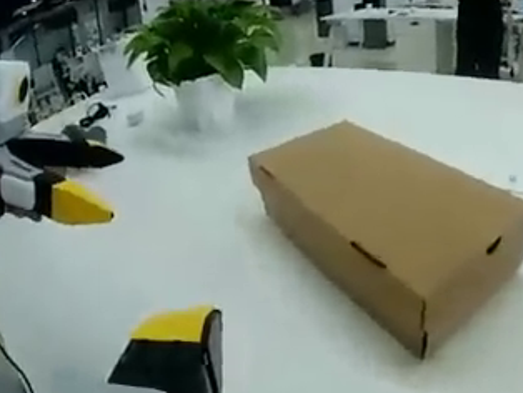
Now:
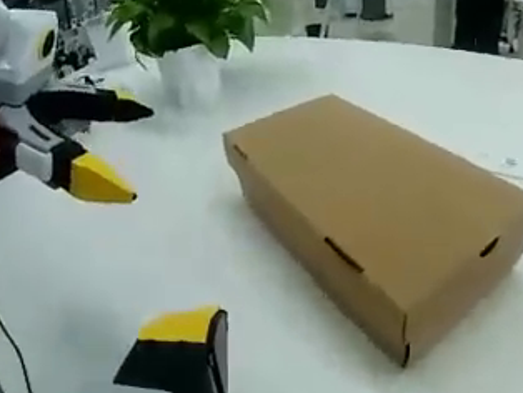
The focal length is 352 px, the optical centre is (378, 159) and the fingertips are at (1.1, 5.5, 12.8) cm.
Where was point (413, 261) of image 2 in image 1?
[428, 258]
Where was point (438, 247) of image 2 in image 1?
[448, 245]
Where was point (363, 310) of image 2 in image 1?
[385, 308]
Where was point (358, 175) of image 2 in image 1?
[377, 190]
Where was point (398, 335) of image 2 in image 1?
[417, 326]
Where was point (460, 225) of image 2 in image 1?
[465, 228]
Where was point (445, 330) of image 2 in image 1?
[459, 324]
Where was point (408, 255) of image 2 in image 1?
[424, 253]
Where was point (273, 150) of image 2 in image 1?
[299, 170]
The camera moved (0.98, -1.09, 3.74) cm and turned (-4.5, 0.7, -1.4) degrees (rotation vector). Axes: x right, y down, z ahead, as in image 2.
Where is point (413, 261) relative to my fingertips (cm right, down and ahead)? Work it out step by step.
In image 1: (428, 258)
Lens distortion: small
With the camera's turn undone = (428, 258) rotated by (4.5, -0.7, 1.4) degrees = (421, 230)
Disparity in y = 230 - 261 = -31 px
Pixels from centre = 230 - 159 = 71 px
Depth = (focal length × move down - pixels from centre × move ahead) / disparity = (352 × (-1.09) - 71 × 3.74) / (-31) = (-383.68 - 265.54) / (-31) = -649.22 / (-31) = 20.9 cm
Right of the camera ≈ 2.1 cm
Down from the camera ≈ 6.3 cm
Offset = (right, down, depth) - fingertips = (2.1, 6.3, 20.9) - (1.1, 5.5, 12.8) = (1.0, 0.8, 8.1) cm
Between the fingers? no
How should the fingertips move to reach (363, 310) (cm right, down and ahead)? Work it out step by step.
In image 1: (385, 308)
Lens distortion: small
With the camera's turn undone = (385, 308) rotated by (4.5, -0.7, 1.4) degrees = (377, 276)
Disparity in y = 276 - 310 = -34 px
Pixels from centre = 276 - 159 = 117 px
Depth = (focal length × move down - pixels from centre × move ahead) / disparity = (352 × (-1.09) - 117 × 3.74) / (-34) = (-383.68 - 437.58) / (-34) = -821.26 / (-34) = 24.2 cm
Right of the camera ≈ -1.1 cm
Down from the camera ≈ 11.1 cm
Offset = (right, down, depth) - fingertips = (-1.1, 11.1, 24.2) - (1.1, 5.5, 12.8) = (-2.2, 5.6, 11.4) cm
Between the fingers? no
